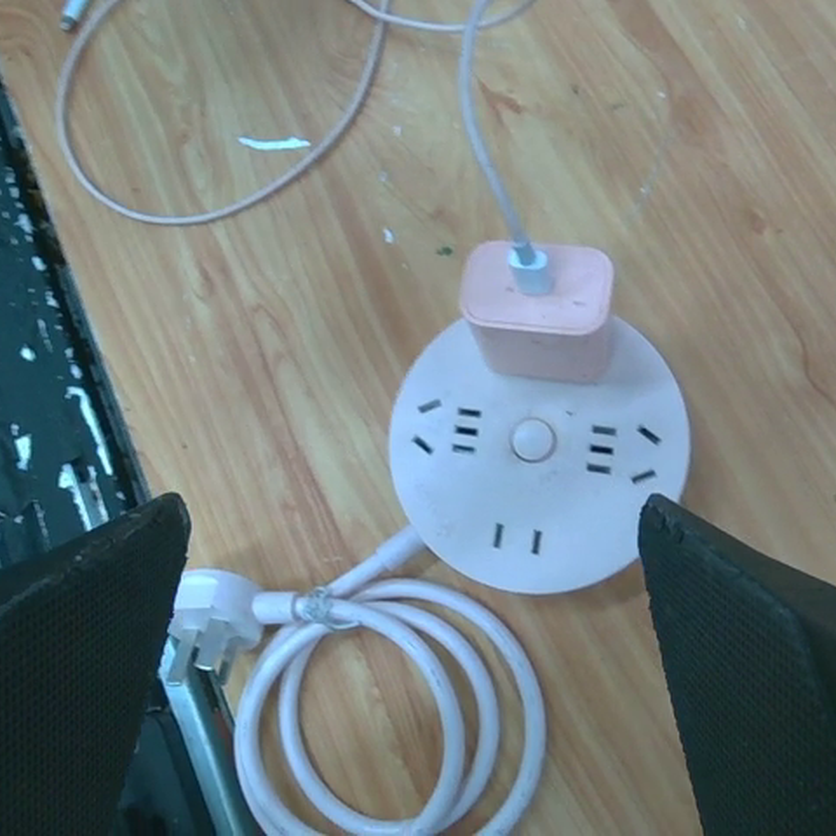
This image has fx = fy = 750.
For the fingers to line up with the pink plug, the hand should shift 3.4 cm right.
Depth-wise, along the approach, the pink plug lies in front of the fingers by 7.3 cm.
